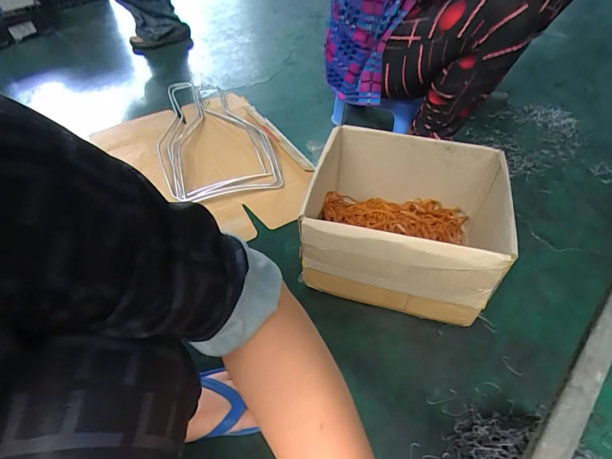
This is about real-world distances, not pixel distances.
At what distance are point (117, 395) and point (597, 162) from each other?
1.209m

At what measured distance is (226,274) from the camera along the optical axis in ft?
0.758

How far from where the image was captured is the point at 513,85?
1.184 m

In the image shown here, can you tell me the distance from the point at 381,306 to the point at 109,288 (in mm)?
538

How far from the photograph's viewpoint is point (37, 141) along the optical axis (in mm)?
156

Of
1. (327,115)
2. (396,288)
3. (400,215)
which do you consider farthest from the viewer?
(327,115)

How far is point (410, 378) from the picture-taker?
57.3 cm

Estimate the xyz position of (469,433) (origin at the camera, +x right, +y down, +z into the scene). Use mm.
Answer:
(231, 288, 503)

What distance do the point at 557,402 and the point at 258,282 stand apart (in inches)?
15.10

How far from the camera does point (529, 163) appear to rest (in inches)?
37.40

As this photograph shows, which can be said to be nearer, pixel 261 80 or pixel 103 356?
pixel 103 356

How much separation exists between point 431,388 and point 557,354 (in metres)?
0.224

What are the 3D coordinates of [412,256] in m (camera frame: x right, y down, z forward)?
(0.156, 0.040, 0.519)

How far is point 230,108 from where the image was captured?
3.665ft

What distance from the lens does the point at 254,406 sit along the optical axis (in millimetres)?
255

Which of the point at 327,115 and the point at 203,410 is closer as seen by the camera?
the point at 203,410

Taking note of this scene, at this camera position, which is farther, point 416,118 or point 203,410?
point 416,118

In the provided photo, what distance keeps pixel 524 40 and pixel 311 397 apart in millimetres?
690

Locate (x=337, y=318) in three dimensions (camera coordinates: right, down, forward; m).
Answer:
(0.056, 0.157, 0.629)

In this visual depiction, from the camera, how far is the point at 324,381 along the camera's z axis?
251 millimetres

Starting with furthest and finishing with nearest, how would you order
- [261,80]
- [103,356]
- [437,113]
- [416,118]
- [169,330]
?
[261,80] → [416,118] → [437,113] → [169,330] → [103,356]

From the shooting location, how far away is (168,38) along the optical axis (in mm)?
1392

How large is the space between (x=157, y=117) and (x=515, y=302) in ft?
3.428
